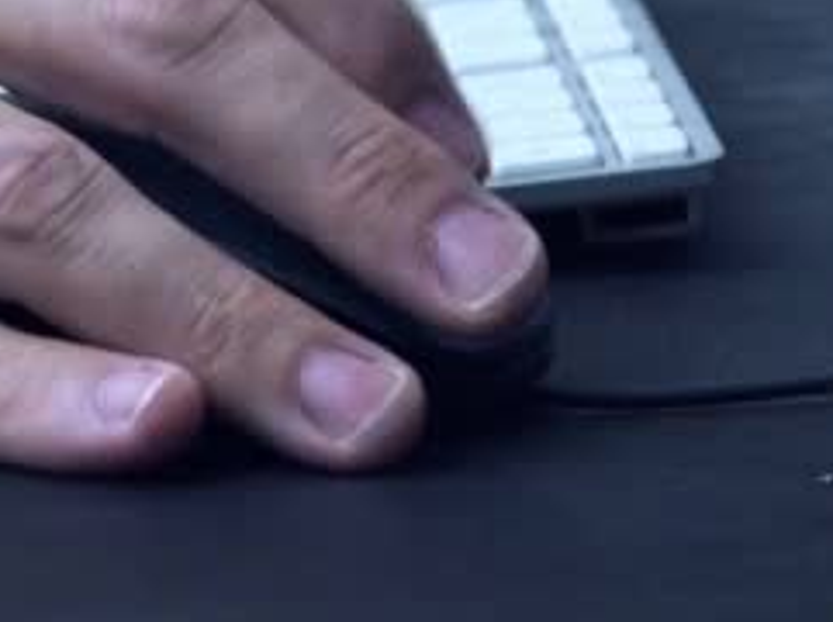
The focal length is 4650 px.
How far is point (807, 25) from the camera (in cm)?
89.1
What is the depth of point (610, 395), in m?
0.737
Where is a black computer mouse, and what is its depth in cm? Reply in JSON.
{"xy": [340, 295], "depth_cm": 73.5}
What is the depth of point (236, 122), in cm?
74.3
